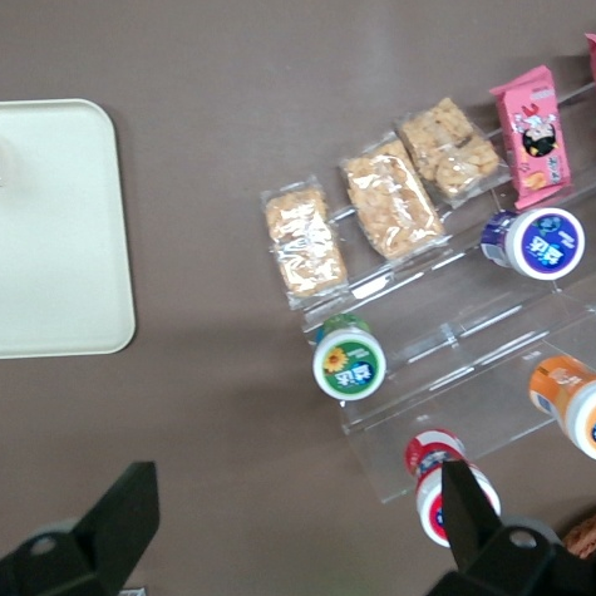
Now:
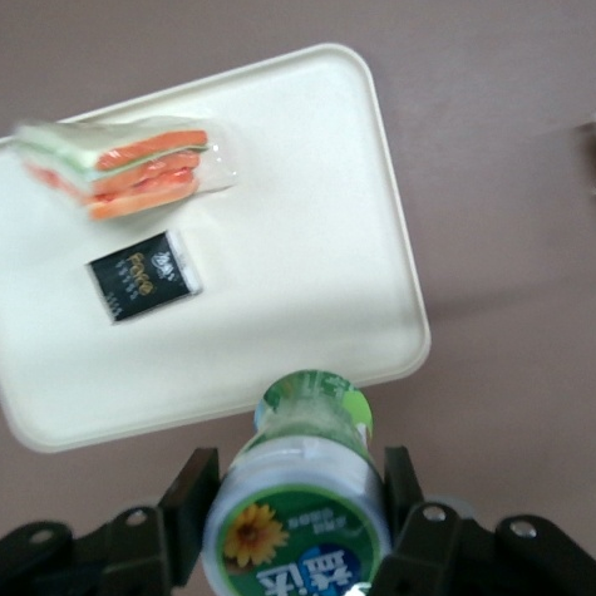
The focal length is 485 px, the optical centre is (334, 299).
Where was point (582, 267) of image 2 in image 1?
[255, 298]
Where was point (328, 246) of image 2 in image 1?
[69, 247]
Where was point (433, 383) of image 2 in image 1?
[137, 364]
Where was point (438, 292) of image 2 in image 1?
[148, 297]
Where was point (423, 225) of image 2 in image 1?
[143, 245]
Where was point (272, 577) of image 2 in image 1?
out of view
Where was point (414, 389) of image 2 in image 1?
[122, 366]
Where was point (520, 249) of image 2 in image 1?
[211, 276]
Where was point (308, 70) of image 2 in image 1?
[71, 114]
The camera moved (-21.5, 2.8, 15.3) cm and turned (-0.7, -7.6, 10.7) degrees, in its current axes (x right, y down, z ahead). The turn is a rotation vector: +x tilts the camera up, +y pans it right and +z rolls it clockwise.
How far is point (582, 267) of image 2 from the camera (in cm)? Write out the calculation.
In image 1: (255, 298)
Lens distortion: small
With the camera's turn undone = (255, 298) rotated by (0.7, 7.6, -10.7) degrees = (320, 301)
Shift in x = 320 − 582 = -262 px
Pixels from centre = 320 − 334 = -14 px
Depth = (focal length × move right − pixels from centre × move ahead) / shift = (485 × (-21.5) − (-14) × 15.3) / (-262) = (-10427.5 − (-214.2)) / (-262) = -10213.3 / (-262) = 39.0 cm
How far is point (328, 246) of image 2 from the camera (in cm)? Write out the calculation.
In image 1: (69, 247)
Lens distortion: small
With the camera's turn undone = (69, 247) rotated by (0.7, 7.6, -10.7) degrees = (142, 286)
Shift in x = 142 − 328 = -186 px
Pixels from centre = 142 − 334 = -192 px
Depth = (focal length × move right − pixels from centre × move ahead) / shift = (485 × (-21.5) − (-192) × 15.3) / (-186) = (-10427.5 − (-2937.6)) / (-186) = -7489.9 / (-186) = 40.3 cm
